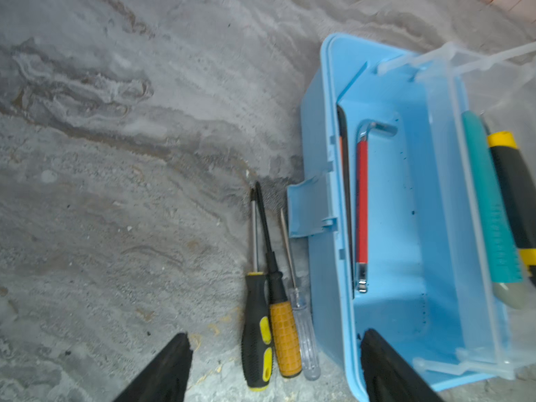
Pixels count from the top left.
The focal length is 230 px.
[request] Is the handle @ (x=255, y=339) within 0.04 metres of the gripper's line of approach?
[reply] nope
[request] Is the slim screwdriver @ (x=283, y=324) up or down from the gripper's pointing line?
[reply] down
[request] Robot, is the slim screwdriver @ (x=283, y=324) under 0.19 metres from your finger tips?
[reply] yep
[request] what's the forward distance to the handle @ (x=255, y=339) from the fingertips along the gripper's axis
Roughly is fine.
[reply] around 0.06 metres
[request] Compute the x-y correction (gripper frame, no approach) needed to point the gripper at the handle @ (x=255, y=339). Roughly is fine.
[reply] left by 0.01 metres; down by 0.08 metres
